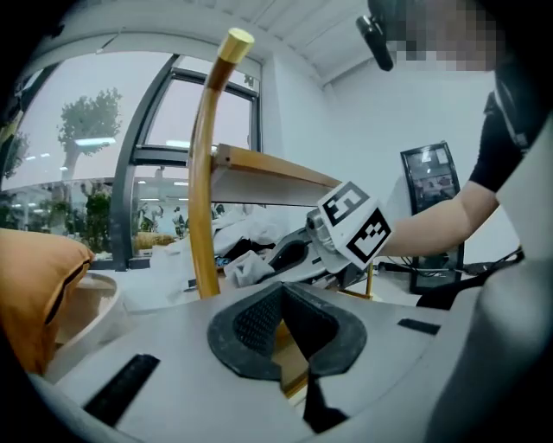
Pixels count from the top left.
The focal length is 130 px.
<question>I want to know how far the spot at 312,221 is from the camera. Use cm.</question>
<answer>That's 17.4 cm.</answer>
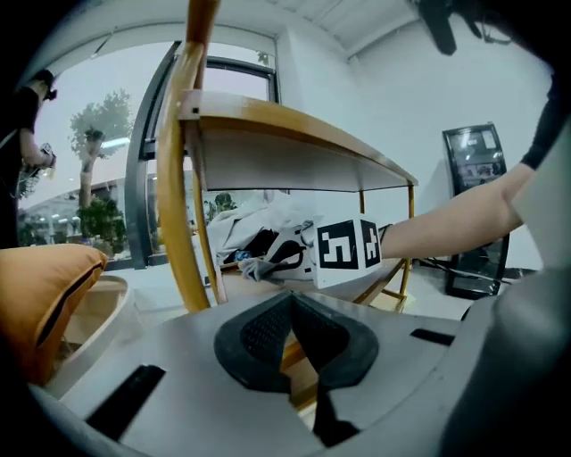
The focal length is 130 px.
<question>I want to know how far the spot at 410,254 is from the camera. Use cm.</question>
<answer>That's 16.2 cm.</answer>
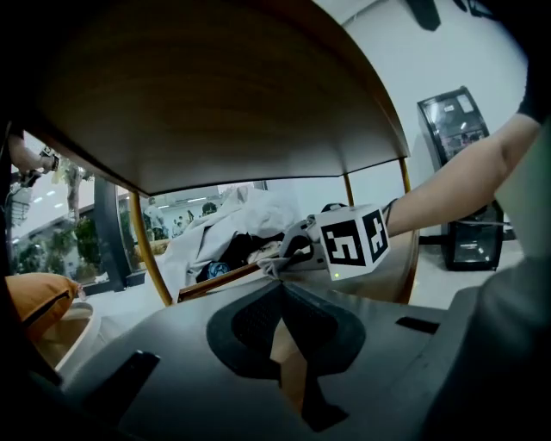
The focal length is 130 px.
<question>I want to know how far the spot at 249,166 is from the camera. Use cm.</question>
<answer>That's 21.0 cm.</answer>
